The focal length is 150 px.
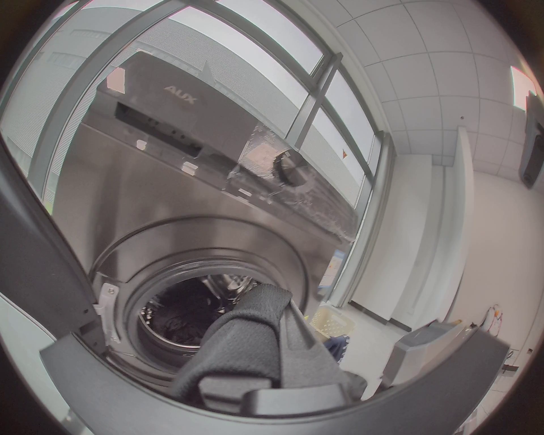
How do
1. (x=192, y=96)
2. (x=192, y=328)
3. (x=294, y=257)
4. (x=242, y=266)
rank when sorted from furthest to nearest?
(x=192, y=328) > (x=294, y=257) > (x=242, y=266) > (x=192, y=96)

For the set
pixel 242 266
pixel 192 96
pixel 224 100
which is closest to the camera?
pixel 192 96

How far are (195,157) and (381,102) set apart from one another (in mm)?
2659

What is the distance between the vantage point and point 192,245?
0.183m

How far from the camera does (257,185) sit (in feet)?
0.651

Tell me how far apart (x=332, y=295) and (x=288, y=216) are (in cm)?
218.4

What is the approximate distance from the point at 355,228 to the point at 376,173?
7.368 feet

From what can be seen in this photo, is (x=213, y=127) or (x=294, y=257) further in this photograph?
(x=294, y=257)

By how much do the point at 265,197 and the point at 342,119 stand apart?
1.883 m

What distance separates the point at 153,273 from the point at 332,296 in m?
2.293

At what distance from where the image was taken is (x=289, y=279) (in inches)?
11.60

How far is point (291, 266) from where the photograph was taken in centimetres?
29.0

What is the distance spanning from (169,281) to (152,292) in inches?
1.28

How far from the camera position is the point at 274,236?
0.250 meters

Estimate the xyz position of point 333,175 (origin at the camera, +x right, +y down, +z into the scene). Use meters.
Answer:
(0.683, -0.473, 1.544)

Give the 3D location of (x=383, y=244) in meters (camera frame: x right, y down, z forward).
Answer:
(1.727, 0.426, 1.928)

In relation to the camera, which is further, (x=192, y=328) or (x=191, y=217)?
(x=192, y=328)

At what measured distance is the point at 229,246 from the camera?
21.2 cm

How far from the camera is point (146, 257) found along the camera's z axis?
151mm

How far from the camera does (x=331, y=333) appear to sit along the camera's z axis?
0.740 meters

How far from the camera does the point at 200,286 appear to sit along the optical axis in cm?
47.9

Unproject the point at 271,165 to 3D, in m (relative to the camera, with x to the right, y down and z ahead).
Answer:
(-0.001, -0.073, 0.203)

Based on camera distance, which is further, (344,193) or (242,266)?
(344,193)
